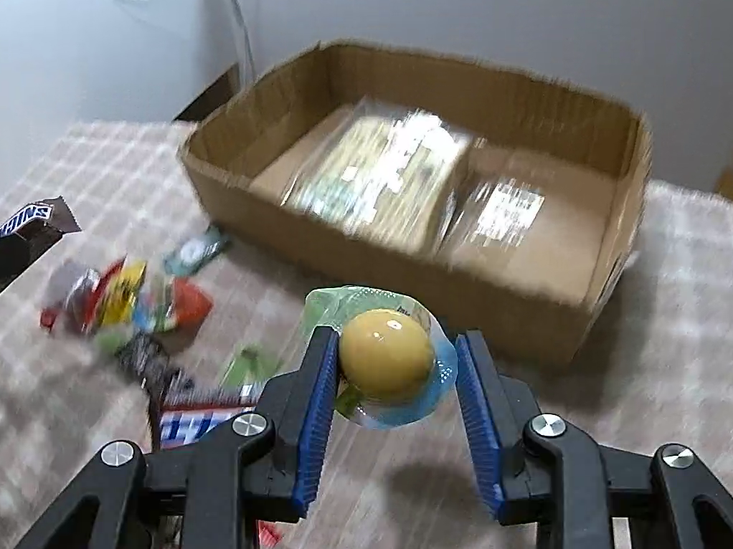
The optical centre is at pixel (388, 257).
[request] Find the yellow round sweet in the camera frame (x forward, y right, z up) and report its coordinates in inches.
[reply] (4.3, -0.1, -1.2)
